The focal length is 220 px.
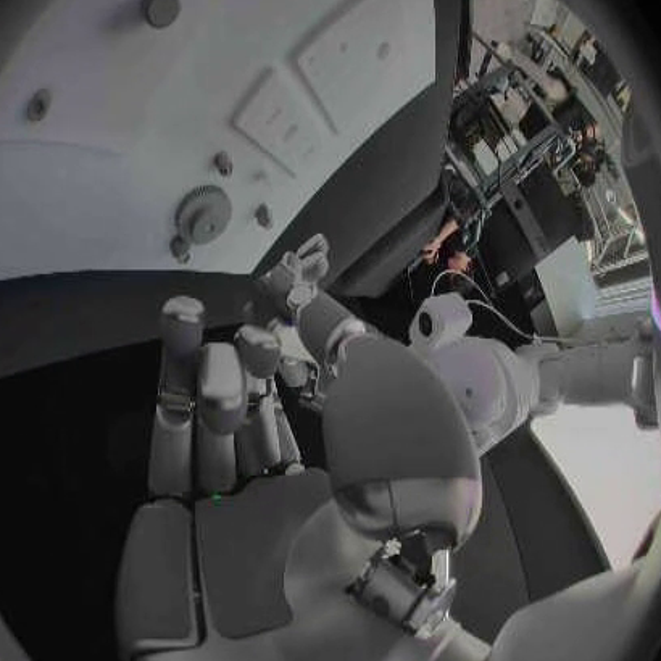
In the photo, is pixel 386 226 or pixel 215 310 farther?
pixel 386 226

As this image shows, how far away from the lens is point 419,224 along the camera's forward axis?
3.057ft

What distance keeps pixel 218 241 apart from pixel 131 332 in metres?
0.180

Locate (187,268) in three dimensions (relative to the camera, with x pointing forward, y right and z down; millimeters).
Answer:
(239, -183, -68)

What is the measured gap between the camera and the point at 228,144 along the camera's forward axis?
0.152m

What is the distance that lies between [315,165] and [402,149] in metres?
0.190

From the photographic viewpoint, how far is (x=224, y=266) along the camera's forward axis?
11.63 inches

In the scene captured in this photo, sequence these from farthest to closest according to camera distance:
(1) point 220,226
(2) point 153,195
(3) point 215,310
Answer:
(3) point 215,310
(1) point 220,226
(2) point 153,195

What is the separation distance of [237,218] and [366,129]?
0.631ft

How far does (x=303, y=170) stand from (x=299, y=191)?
0.037 m

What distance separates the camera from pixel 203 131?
12.7cm

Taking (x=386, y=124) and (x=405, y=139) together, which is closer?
(x=386, y=124)

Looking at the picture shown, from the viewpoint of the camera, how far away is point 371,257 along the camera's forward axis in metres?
1.043

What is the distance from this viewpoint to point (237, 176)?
189 millimetres

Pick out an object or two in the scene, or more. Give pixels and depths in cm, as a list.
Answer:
- small gear (202, 213): 17.6 cm

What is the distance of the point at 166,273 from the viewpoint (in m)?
0.217

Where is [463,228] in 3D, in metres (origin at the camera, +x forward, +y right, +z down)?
(1.212, 0.861, -0.528)

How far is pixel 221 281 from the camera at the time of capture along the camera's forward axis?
1.059 feet
